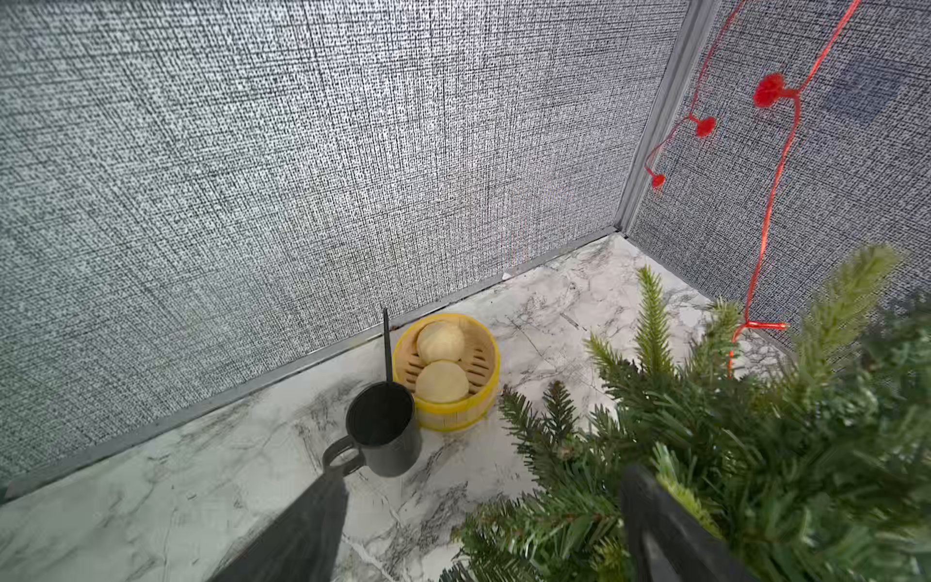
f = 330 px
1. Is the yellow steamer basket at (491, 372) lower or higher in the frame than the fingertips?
higher
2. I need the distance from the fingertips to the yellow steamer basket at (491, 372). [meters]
approximately 0.403 m
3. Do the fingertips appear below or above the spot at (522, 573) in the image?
above
